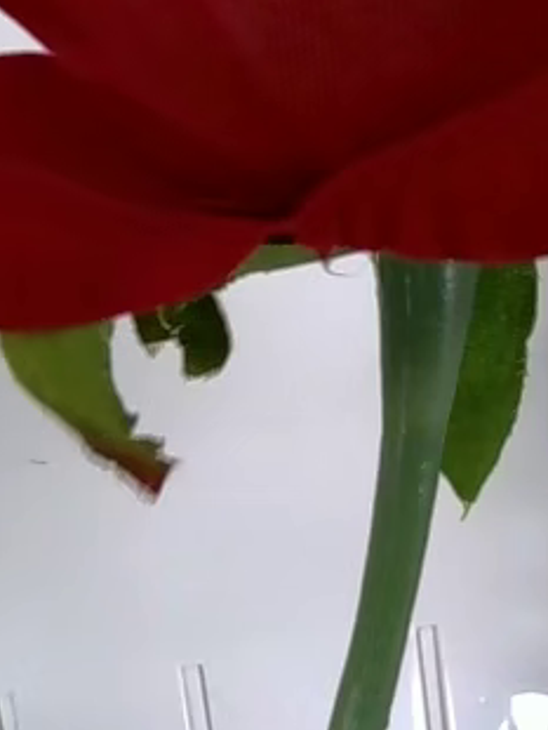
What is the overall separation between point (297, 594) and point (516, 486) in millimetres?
62

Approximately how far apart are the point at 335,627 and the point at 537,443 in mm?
69

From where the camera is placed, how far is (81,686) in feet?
0.762

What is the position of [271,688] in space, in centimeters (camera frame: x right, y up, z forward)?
(-0.1, -8.1, 23.7)

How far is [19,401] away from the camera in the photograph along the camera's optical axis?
22.1cm

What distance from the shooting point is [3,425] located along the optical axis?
22.2 centimetres

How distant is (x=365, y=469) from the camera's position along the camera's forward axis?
23.1 cm

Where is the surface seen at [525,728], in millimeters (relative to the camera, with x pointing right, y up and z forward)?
(66, -95, 244)

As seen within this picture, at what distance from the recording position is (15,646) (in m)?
0.229

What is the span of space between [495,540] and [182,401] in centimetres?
8.7

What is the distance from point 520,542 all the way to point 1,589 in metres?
0.130

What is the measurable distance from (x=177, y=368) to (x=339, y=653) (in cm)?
8.3

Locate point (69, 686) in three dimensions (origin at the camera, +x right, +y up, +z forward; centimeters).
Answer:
(-5.0, -7.9, 23.2)

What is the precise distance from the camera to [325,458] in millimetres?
230

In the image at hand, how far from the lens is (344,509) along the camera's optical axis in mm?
232

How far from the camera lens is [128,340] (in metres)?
0.222

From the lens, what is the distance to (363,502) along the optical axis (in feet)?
0.762
